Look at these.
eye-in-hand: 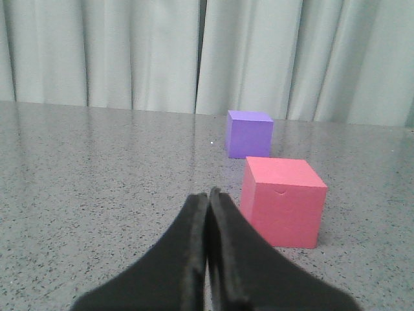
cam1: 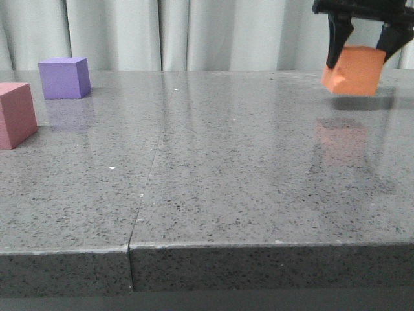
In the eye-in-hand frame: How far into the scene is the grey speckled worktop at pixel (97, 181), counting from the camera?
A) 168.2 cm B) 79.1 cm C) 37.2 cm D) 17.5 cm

C)

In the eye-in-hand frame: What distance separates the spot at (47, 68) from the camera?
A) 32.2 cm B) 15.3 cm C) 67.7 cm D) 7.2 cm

C)

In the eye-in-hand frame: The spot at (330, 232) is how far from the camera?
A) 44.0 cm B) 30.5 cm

B)

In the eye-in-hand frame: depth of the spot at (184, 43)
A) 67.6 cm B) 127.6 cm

A)

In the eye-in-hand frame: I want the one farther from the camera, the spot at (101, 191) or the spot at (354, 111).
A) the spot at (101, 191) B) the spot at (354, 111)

B)

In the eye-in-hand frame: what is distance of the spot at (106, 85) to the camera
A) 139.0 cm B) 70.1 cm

B)

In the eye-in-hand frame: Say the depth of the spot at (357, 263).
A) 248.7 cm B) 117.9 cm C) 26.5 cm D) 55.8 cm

C)

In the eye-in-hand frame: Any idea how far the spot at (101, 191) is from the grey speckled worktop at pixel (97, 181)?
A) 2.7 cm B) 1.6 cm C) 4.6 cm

A)

